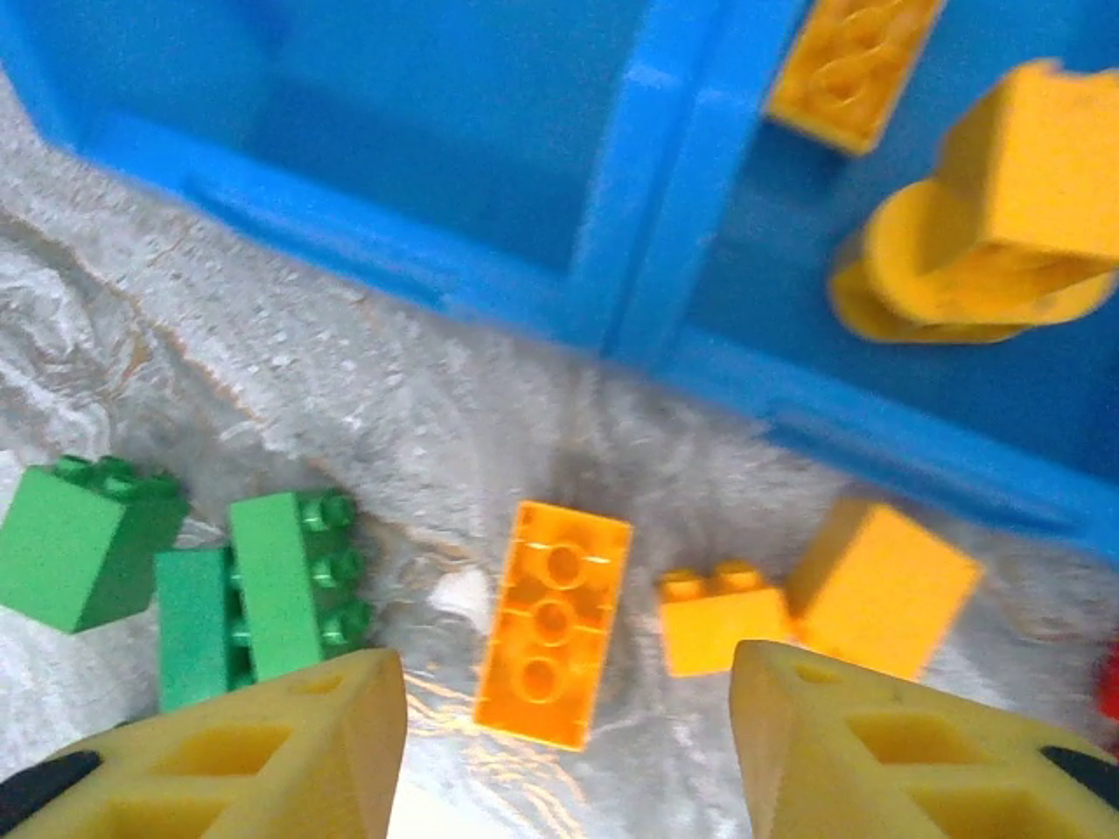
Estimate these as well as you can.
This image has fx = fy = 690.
Question: A person facing toward the camera: which side of the small orange-yellow plastic brick located at (876, 589) is the orange lego located at (565, 563) on for them, left or right?
Answer: right

Question: Which direction should the small orange-yellow plastic brick located at (876, 589) be nudged, left or right, to bring it sideways toward the green studded brick located at (88, 525) in the picture?
Answer: left

Question: Which horizontal direction in the image must a gripper holding the orange lego located at (565, 563) go to deliver it to the green studded brick located at (88, 525), right or left?
Answer: left

